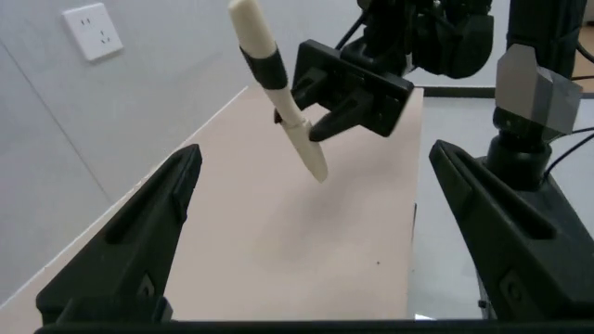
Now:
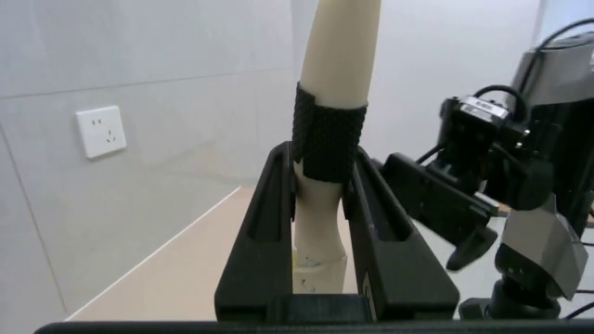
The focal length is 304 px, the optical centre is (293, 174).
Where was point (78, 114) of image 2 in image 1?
[65, 14]
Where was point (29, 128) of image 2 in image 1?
[21, 30]
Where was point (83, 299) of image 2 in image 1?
[120, 192]
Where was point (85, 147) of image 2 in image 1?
[82, 49]
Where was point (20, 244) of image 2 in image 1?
[53, 144]
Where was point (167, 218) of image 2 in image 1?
[180, 120]
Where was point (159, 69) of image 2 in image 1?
out of view
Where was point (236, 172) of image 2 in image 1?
[240, 72]
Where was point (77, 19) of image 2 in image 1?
out of view
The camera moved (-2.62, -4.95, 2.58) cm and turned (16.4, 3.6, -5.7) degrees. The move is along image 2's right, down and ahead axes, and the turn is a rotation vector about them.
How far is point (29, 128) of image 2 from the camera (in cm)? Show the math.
Match in image 1: (21, 30)
Lens distortion: small
Without the rotation = (21, 30) rotated by (-16.4, -3.6, 5.7) degrees = (26, 96)
Disparity in y = 96 - 128 = -32 px
Pixels from centre = 96 - 174 = -78 px
Depth = (focal length · move down - pixels from centre · move ahead) / disparity = (304 · (-4.95) - (-78) · 2.58) / (-32) = (-1504.8 - (-201.24)) / (-32) = -1303.56 / (-32) = 40.7 cm
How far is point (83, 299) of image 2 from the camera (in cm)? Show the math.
Match in image 1: (120, 192)
Lens distortion: small
Without the rotation = (120, 192) rotated by (-16.4, -3.6, 5.7) degrees = (78, 265)
Disparity in y = 265 - 299 = -34 px
Pixels from centre = 265 - 174 = 91 px
Depth = (focal length · move down - pixels from centre · move ahead) / disparity = (304 · (-4.95) - 91 · 2.58) / (-34) = (-1504.8 - 234.78) / (-34) = -1739.58 / (-34) = 51.2 cm
